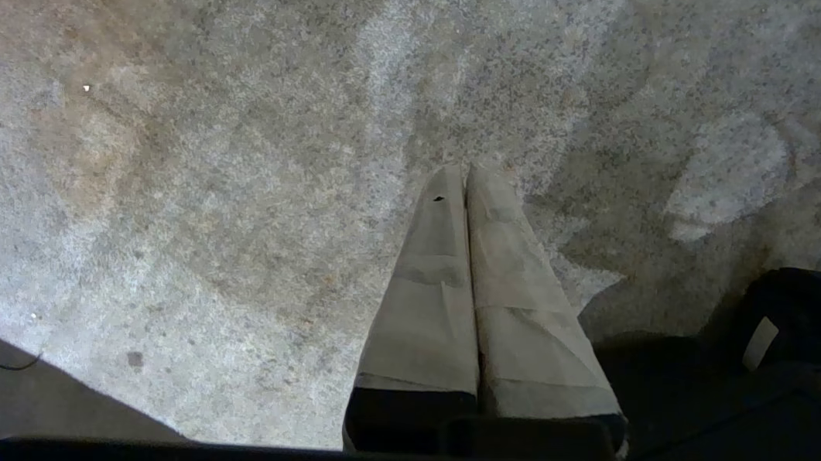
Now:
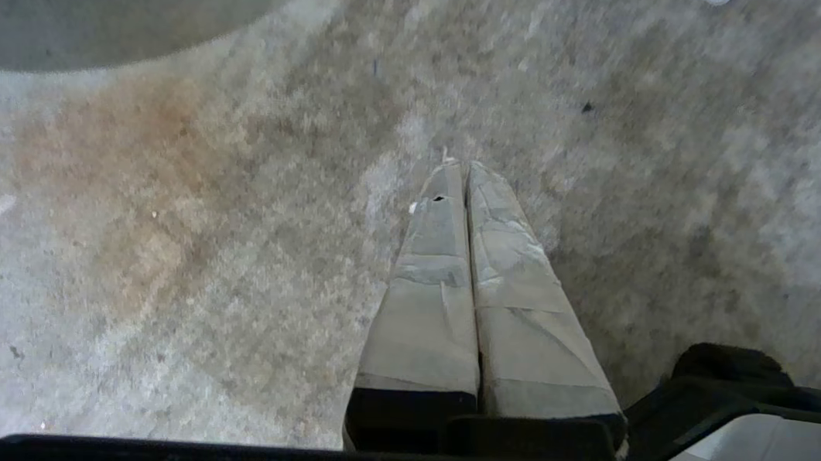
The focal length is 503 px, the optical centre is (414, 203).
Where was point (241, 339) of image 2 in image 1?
[226, 238]
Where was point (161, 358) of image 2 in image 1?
[139, 255]
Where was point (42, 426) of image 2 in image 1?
[33, 316]
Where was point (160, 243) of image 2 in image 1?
[104, 125]
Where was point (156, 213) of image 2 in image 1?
[89, 85]
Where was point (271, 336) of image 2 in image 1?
[261, 236]
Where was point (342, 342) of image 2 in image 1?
[345, 243]
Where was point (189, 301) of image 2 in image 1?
[156, 195]
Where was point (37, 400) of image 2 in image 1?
[19, 292]
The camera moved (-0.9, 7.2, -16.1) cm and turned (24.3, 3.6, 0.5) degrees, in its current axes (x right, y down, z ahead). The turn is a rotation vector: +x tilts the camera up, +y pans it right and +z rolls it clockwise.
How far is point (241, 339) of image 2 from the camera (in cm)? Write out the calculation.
In image 1: (226, 238)
Lens distortion: small
Without the rotation = (226, 238) rotated by (-24.3, -3.6, -0.5) degrees = (161, 481)
Disparity in y = 481 - 339 = 142 px
Pixels from centre = 481 - 203 = 278 px
Depth = (focal length * move down - pixels from centre * move ahead) / disparity = (503 * 7.2 - 278 * (-16.1)) / 142 = (3621.6 - (-4475.8)) / 142 = 8097.4 / 142 = 57.0 cm
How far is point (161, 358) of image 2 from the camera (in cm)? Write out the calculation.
In image 1: (139, 255)
Lens distortion: small
Without the rotation = (139, 255) rotated by (-24.3, -3.6, -0.5) degrees = (50, 507)
Disparity in y = 507 - 358 = 149 px
Pixels from centre = 507 - 203 = 304 px
Depth = (focal length * move down - pixels from centre * move ahead) / disparity = (503 * 7.2 - 304 * (-16.1)) / 149 = (3621.6 - (-4894.4)) / 149 = 8516 / 149 = 57.2 cm
